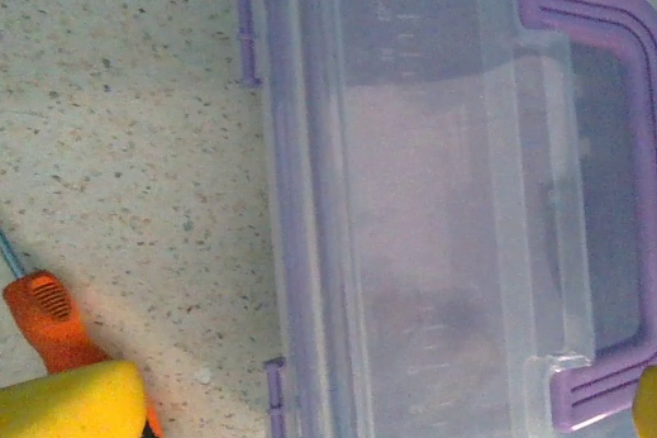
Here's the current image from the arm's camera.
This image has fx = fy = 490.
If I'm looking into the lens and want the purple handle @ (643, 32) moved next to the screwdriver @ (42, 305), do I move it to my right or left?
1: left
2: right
2

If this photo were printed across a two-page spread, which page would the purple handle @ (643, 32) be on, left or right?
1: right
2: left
1

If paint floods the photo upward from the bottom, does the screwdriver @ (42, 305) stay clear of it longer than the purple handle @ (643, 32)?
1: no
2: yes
1

